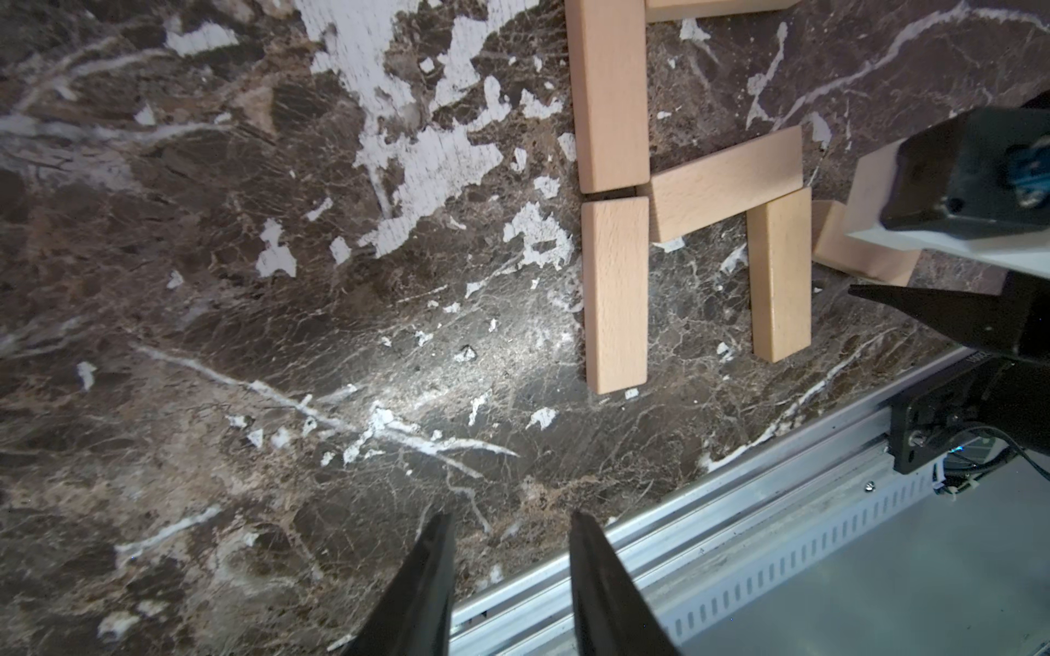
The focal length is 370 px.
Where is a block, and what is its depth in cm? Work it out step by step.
Position in the image: (614, 222)
Edge pixels: (614, 200), (617, 389)
Apparent size = √((617 - 614)² + (389 - 200)²) = 189 px
True size ≈ 8.8 cm
Depth = focal length × true size / apparent size = 370 × 8.8 / 189 = 17.2 cm
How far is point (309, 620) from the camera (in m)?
0.19
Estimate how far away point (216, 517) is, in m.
0.17
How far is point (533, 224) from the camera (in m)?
0.17
